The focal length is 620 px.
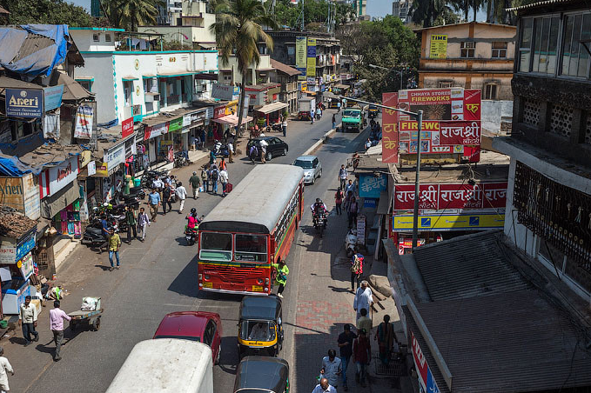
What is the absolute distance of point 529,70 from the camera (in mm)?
13851

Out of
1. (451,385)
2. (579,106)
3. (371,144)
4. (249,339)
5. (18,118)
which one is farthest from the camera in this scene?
(371,144)

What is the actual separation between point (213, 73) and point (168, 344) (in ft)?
123

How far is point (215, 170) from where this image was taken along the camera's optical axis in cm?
3523

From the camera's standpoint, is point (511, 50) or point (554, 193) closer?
point (554, 193)

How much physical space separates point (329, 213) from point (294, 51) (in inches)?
1936

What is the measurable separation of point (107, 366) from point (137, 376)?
612cm

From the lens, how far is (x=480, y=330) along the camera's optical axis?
11.1 metres

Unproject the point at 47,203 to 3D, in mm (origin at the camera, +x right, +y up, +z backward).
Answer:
(-8902, -264, -21735)

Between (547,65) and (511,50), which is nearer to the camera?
(547,65)

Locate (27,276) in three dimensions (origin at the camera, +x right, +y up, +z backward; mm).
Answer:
(-8295, -2462, -18710)

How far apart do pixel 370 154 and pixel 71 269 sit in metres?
15.0

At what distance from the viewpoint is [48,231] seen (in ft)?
68.7

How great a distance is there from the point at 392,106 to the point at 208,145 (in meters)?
29.3

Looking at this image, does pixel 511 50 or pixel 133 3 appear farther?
pixel 133 3

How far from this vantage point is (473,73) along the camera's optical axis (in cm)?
3716

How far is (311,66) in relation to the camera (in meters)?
77.8

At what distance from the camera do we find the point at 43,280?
21509 mm

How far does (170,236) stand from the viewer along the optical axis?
92.3ft

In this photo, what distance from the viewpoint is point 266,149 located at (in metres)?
44.7

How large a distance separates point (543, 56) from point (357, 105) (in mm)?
55524

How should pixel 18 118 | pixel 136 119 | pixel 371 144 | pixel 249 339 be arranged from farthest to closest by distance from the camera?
pixel 371 144 > pixel 136 119 > pixel 18 118 > pixel 249 339

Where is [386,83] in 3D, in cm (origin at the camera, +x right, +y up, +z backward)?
(832, 1041, -5743)
